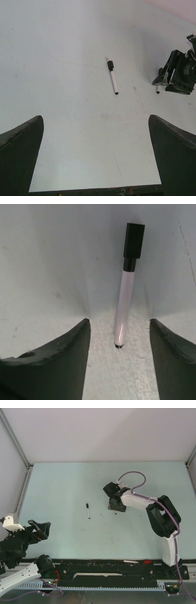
I need to move sideways to line up with the white pen @ [124, 302], and the move is 0.004 m right.
Distance from the fingertips to the black pen cap @ [134, 240]: 0.067 m.
The white pen @ [124, 302] is at a depth of 0.149 m.
